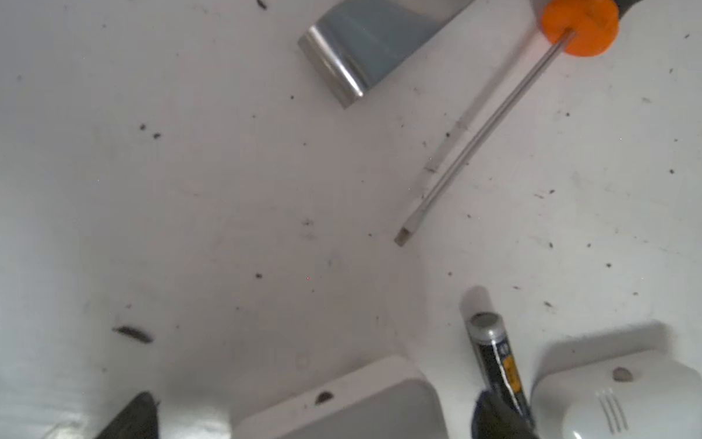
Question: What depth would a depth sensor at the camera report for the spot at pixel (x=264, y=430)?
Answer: 103 millimeters

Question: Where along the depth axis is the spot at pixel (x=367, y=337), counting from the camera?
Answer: 115 millimeters

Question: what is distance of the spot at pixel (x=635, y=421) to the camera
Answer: 127 millimeters

